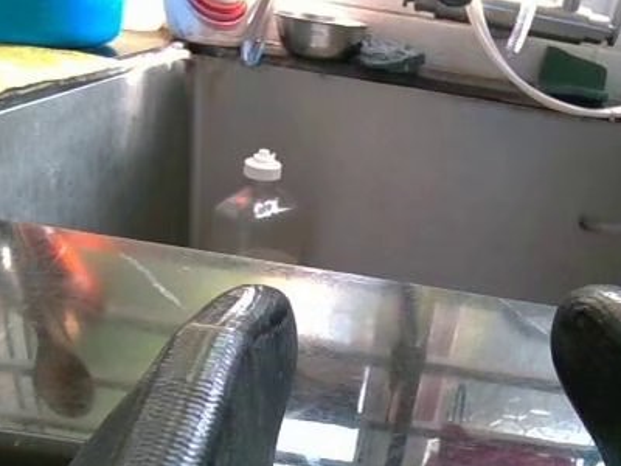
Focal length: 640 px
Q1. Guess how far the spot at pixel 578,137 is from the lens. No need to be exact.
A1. About 55 centimeters from the camera.

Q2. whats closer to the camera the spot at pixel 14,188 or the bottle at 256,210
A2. The spot at pixel 14,188, it seems.

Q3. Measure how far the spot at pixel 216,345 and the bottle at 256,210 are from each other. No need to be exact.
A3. I'd say 44 centimeters.

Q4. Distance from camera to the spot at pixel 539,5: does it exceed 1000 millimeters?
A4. no

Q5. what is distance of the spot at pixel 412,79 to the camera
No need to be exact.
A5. I'd say 56 centimeters.

